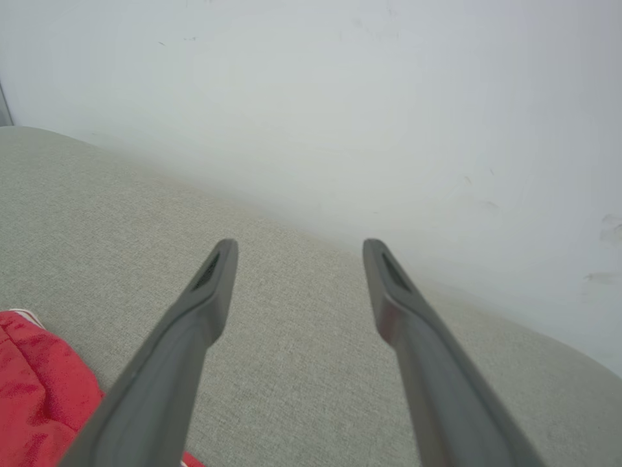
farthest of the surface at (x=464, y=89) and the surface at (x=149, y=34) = surface at (x=149, y=34)
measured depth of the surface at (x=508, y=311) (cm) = 61.2
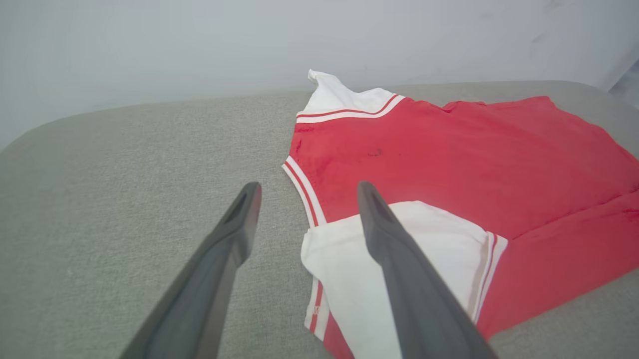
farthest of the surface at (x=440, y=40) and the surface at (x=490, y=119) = surface at (x=440, y=40)
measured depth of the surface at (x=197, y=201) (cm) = 23.5
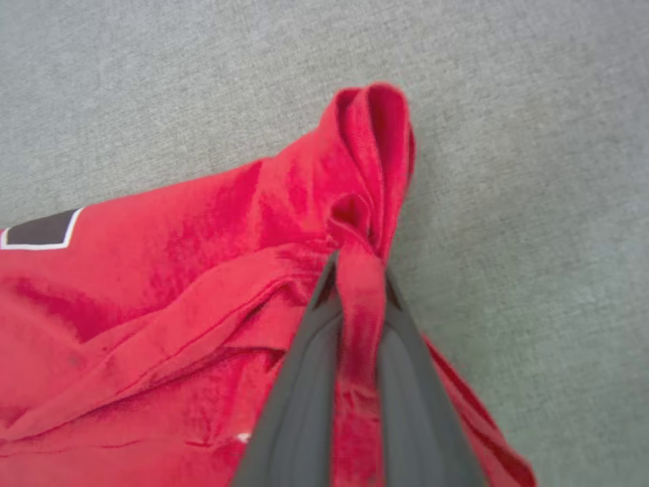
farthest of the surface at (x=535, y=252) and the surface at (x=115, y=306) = surface at (x=115, y=306)
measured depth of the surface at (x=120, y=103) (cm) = 15.7
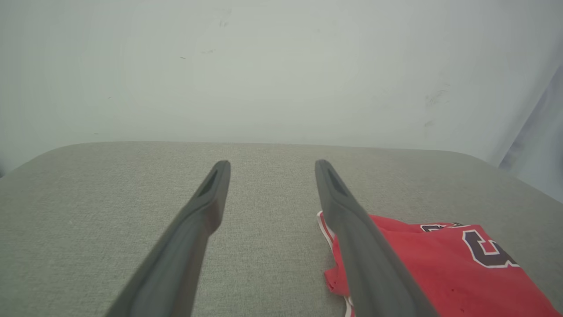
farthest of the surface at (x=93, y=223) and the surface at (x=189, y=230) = surface at (x=93, y=223)
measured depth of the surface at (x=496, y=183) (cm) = 45.1
